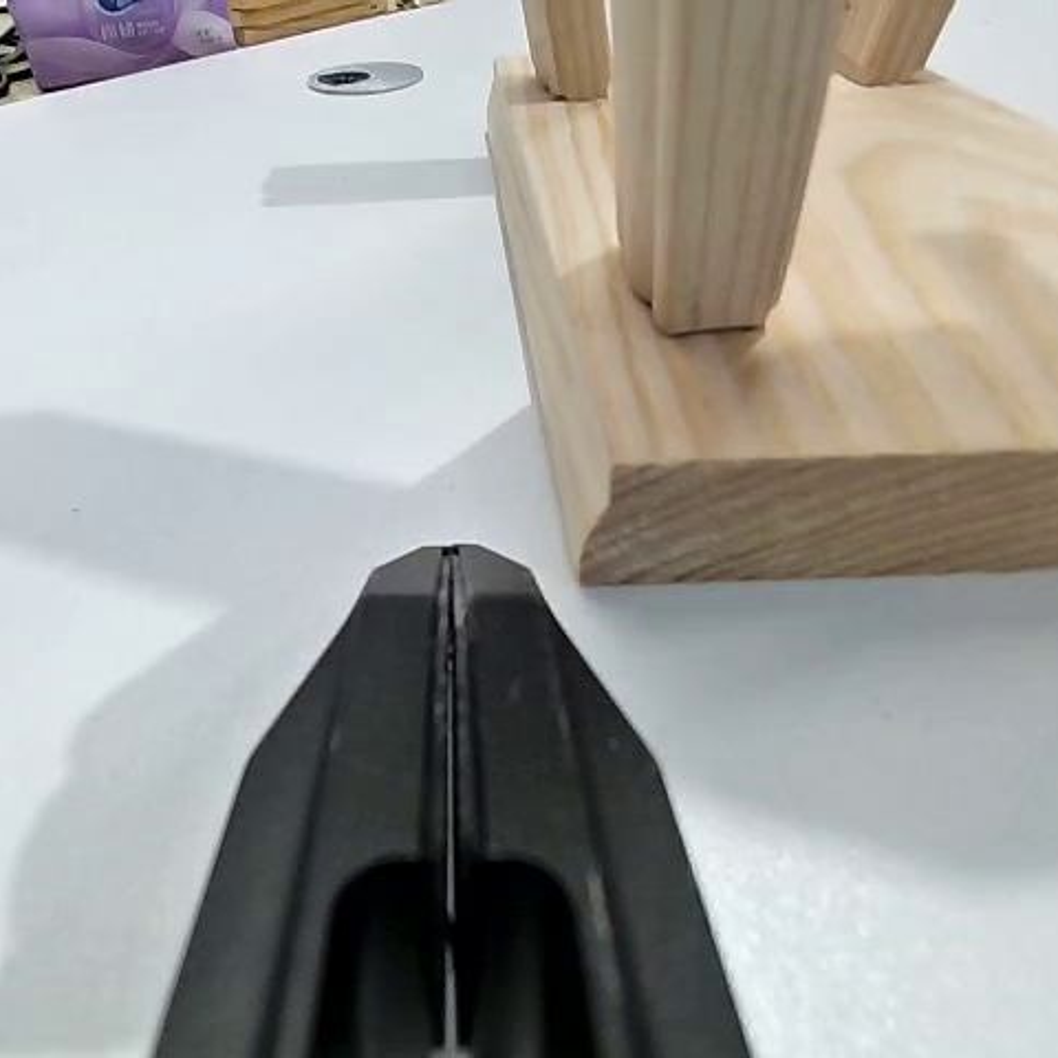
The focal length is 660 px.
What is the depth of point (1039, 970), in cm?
7.6
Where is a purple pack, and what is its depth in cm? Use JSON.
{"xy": [76, 42], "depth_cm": 38.2}
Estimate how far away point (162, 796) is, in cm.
9.5
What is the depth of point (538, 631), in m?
0.073
